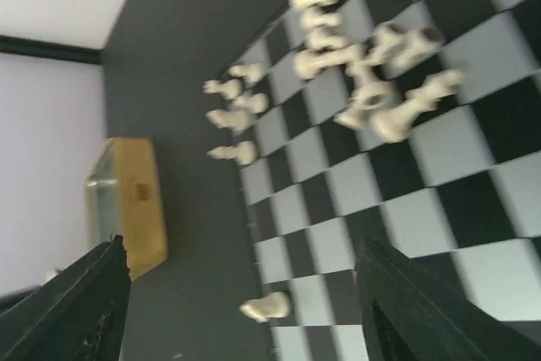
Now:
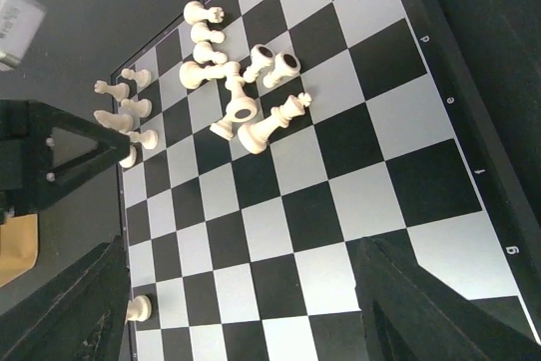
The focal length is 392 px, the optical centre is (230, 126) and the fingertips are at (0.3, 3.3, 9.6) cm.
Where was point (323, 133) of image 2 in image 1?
[481, 113]
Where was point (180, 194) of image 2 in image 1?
[310, 188]
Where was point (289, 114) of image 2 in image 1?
[436, 95]
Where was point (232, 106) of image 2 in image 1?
[359, 93]
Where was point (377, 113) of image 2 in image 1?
out of view
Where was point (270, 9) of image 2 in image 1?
out of view
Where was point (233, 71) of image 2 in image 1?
[356, 54]
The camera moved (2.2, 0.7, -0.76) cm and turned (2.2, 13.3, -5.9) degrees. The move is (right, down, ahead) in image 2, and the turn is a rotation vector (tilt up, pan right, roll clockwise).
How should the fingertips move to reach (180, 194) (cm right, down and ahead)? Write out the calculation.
In image 1: (310, 188)
Lens distortion: small
Without the rotation = (310, 188) rotated by (-2.2, -13.3, 5.9) degrees = (211, 205)
Disparity in x = 211 - 180 = 31 px
Pixels from centre = 211 - 230 = -19 px
Depth = (focal length * move right - pixels from centre * move ahead) / disparity = (392 * 2.2 - (-19) * (-0.76)) / 31 = (862.4 - 14.44) / 31 = 847.96 / 31 = 27.4 cm
Right of the camera = (x - centre x) * depth / focal length = (180 - 230) * 27.4 / 392 = -3.5 cm
Down from the camera = (y - centre y) * depth / focal length = (194 - 126) * 27.4 / 392 = 4.8 cm
Offset = (right, down, depth) - fingertips = (-3.5, 4.8, 27.4) - (0.3, 3.3, 9.6) = (-3.8, 1.5, 17.8) cm
Between the fingers? no
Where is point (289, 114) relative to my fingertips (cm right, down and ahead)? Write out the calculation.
In image 1: (436, 95)
Lens distortion: small
Without the rotation = (436, 95) rotated by (-2.2, -13.3, 5.9) degrees = (332, 127)
Disparity in x = 332 - 289 = 43 px
Pixels from centre = 332 - 230 = 102 px
Depth = (focal length * move right - pixels from centre * move ahead) / disparity = (392 * 2.2 - 102 * (-0.76)) / 43 = (862.4 - (-77.52)) / 43 = 939.92 / 43 = 21.9 cm
Right of the camera = (x - centre x) * depth / focal length = (289 - 230) * 21.9 / 392 = 3.3 cm
Down from the camera = (y - centre y) * depth / focal length = (114 - 126) * 21.9 / 392 = -0.7 cm
Offset = (right, down, depth) - fingertips = (3.3, -0.7, 21.9) - (0.3, 3.3, 9.6) = (3.0, -4.0, 12.3) cm
Between the fingers? no
